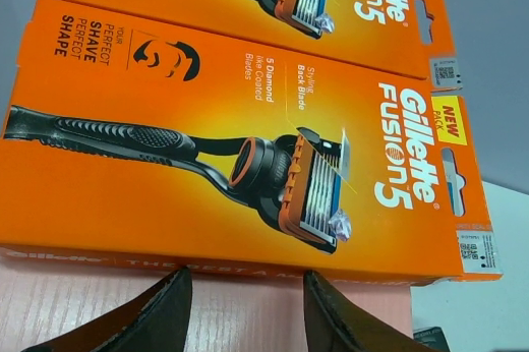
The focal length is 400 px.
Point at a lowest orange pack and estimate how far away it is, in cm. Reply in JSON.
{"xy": [160, 145], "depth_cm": 14.3}
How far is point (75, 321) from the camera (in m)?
0.14
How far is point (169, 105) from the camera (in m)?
0.15
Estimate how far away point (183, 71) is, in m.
0.16
